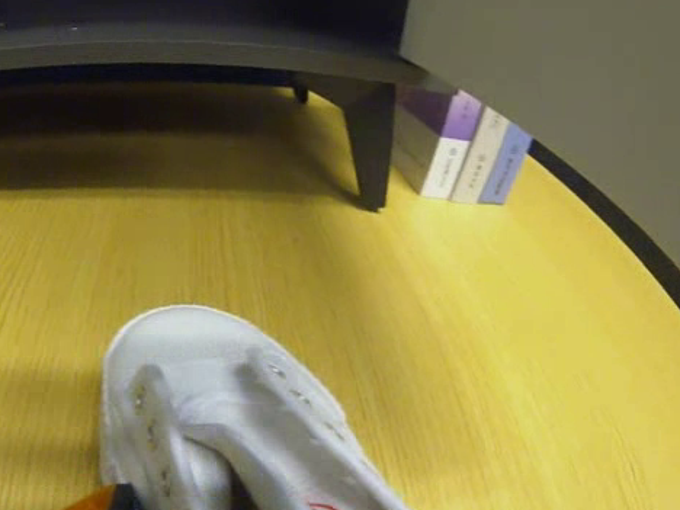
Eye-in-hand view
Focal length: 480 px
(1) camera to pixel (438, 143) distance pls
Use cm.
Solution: 37.0 centimetres
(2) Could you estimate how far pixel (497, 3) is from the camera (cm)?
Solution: 18.6 centimetres
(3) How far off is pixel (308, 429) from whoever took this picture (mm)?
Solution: 128 millimetres
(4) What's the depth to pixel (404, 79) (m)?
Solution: 0.271 metres
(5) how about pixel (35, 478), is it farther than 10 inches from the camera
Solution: no
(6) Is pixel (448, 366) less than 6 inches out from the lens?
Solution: no
